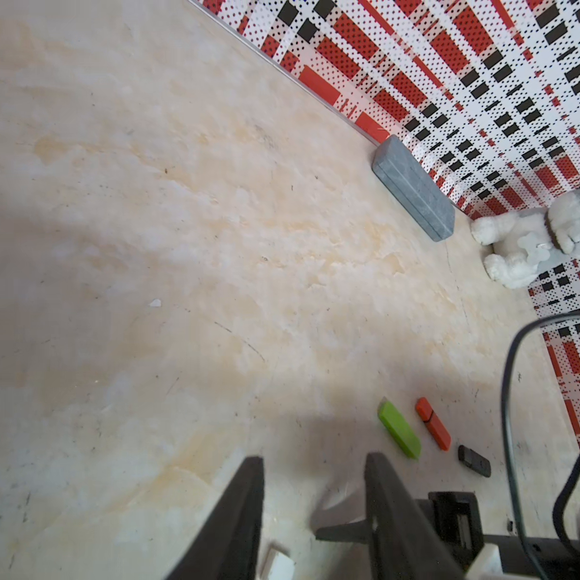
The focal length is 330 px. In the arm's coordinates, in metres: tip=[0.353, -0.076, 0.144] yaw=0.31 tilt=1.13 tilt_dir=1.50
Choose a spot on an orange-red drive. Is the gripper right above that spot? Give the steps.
Orange-red drive: at (425, 412)
Where the gripper would land: (164, 480)
Offset right in the picture ≈ 0.257 m
Offset up in the picture ≈ 0.064 m
Picture right, in the arm's axes = (cos(yaw), sin(yaw)) = (cos(0.31), sin(0.31)) = (0.952, 0.305)
Picture up, in the arm's axes = (-sin(yaw), cos(yaw)) = (-0.305, 0.952)
Move = offset right × picture right + offset up × picture up = 0.257 × (0.952, 0.305) + 0.064 × (-0.305, 0.952) = (0.225, 0.139) m
New position = tip + move = (0.353, -0.076) + (0.225, 0.139) = (0.578, 0.063) m
Distance to move = √(0.225² + 0.139²) = 0.264 m
Lined up (within 0.02 m)? 0.264 ≥ 0.02, so no
